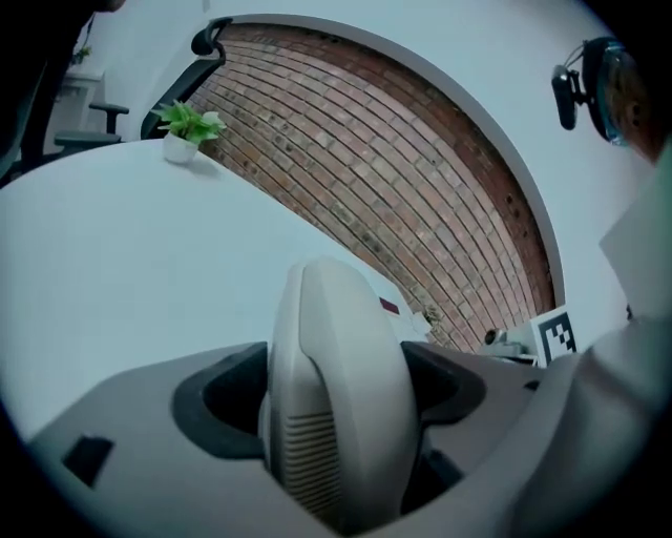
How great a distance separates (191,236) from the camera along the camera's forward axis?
0.403ft

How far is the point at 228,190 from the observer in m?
0.22

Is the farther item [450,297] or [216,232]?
[450,297]

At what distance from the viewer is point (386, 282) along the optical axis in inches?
20.32

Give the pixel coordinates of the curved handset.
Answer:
(336,369)

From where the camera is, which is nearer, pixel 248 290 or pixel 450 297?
pixel 248 290

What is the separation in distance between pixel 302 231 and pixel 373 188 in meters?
0.38

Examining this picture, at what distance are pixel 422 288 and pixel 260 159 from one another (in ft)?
2.98

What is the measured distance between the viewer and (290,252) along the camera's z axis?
0.24 metres

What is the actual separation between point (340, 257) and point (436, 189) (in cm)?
46.8

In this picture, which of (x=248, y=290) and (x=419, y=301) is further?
(x=419, y=301)

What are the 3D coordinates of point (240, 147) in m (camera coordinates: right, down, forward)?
(-0.454, -0.571, 0.577)

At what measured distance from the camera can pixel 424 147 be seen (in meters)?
0.46

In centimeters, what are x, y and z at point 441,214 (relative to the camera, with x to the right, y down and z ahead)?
(40.1, -20.2, 52.5)

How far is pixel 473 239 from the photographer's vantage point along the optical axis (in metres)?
0.52

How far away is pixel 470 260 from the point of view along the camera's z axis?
0.55 metres

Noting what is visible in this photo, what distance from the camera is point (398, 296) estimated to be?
1.585ft

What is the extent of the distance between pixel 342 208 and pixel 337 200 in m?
0.04
